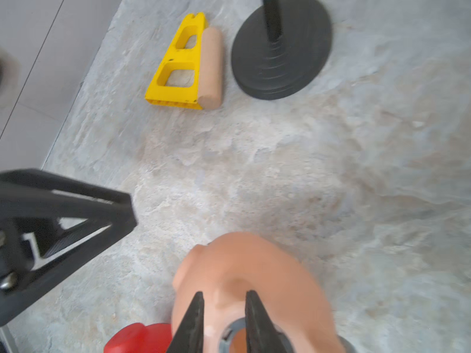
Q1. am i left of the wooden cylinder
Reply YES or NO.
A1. NO

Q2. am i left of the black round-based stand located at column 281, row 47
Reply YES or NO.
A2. YES

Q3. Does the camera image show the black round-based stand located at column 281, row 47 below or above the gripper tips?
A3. Above

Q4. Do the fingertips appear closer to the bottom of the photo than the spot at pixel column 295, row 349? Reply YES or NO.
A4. NO

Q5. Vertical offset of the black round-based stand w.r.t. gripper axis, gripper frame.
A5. Up: 120 mm

